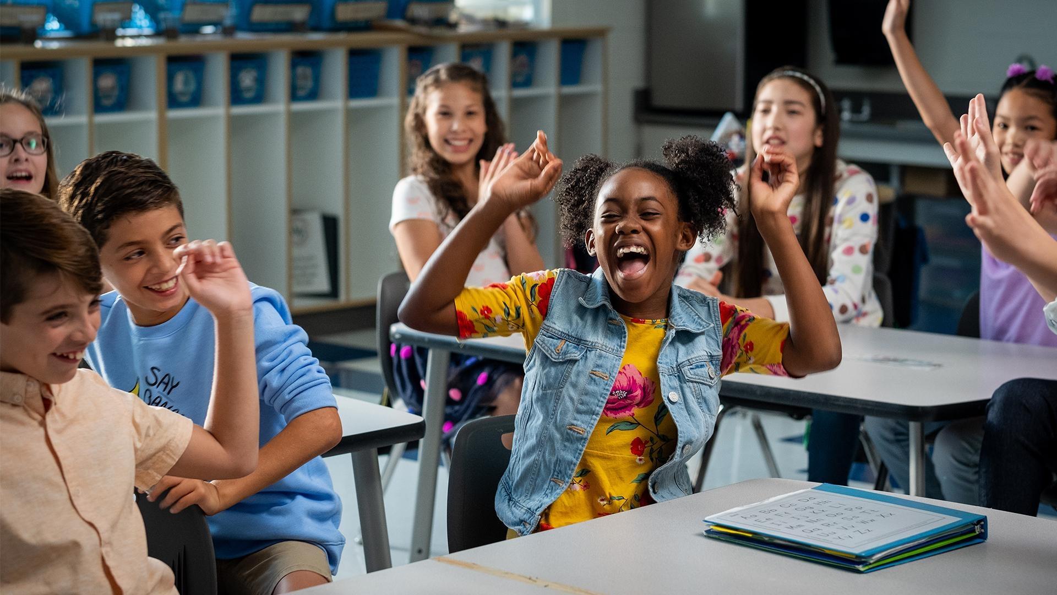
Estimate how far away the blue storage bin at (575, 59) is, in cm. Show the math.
Endpoints: (573, 39), (571, 85)
Physical span ≈ 23.4 cm
Span in pixels = √((573 − 571)² + (85 − 39)²) = 46 px
Focal length ≈ 1310 px
Depth = focal length × physical span / span in pixels = 1310 × 23.4 / 46 = 666.4 cm
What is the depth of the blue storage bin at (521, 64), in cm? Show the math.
Endpoints: (524, 41), (520, 88)
Physical span ≈ 22.8 cm
Span in pixels = √((524 − 520)² + (88 − 41)²) = 47 px
Depth = focal length × physical span / span in pixels = 1310 × 22.8 / 47 = 635.5 cm
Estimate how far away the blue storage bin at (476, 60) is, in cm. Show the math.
Endpoints: (460, 59), (492, 59)
Physical span ≈ 15.1 cm
Span in pixels = 492 − 460 = 32 px
Depth = focal length × physical span / span in pixels = 1310 × 15.1 / 32 = 618.2 cm
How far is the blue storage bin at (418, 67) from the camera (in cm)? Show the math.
Endpoints: (410, 46), (410, 95)
Physical span ≈ 22.5 cm
Span in pixels = 95 − 46 = 49 px
Depth = focal length × physical span / span in pixels = 1310 × 22.5 / 49 = 601.5 cm
